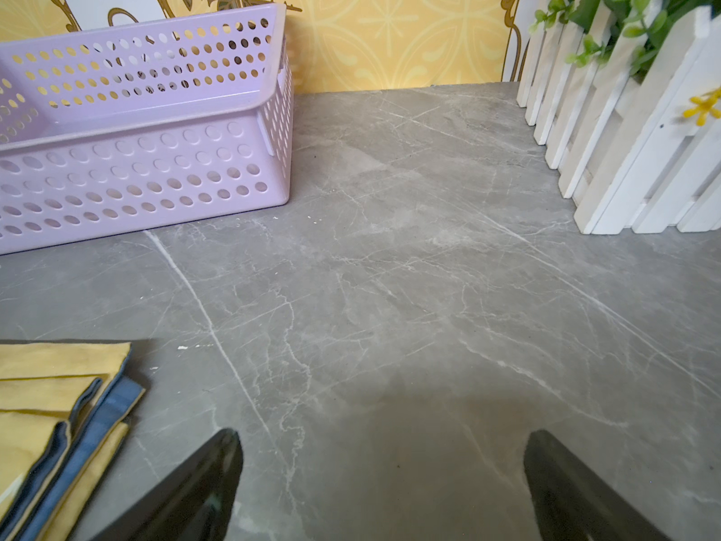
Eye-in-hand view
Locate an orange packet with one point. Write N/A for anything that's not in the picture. N/A
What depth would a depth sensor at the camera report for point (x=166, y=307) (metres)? roughly 0.220 meters
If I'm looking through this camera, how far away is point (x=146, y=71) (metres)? roughly 0.390 meters
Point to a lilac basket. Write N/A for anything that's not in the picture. (x=99, y=187)
